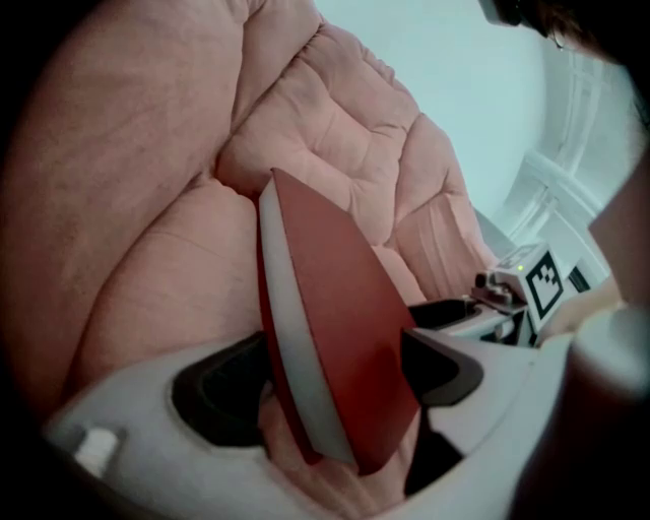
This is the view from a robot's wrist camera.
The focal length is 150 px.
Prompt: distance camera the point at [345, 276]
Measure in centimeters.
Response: 11.1 cm

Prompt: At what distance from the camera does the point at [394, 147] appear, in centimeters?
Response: 32.5 cm

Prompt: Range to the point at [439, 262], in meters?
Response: 0.247 m

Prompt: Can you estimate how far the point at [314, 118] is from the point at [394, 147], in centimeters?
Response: 22.8 cm

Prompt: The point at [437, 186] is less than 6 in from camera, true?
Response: no

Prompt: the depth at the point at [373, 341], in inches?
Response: 3.6 in

